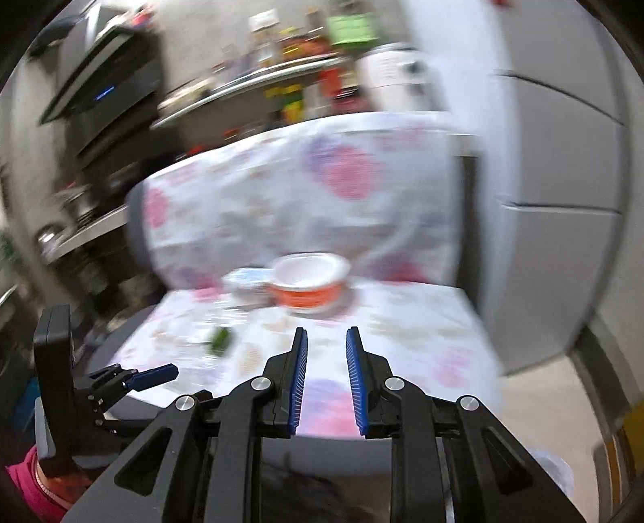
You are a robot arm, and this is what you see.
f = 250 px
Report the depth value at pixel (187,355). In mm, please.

About 393 millimetres.

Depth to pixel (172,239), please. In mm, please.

Roughly 553 millimetres.

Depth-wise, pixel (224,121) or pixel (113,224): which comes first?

Going with pixel (113,224).

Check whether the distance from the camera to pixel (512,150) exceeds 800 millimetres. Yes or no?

No

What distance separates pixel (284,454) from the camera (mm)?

Pixel (284,454) sits about 232 millimetres away.

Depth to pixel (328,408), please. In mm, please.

Roughly 279 millimetres.

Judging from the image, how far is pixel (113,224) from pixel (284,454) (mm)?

Roughly 921 millimetres in a straight line.

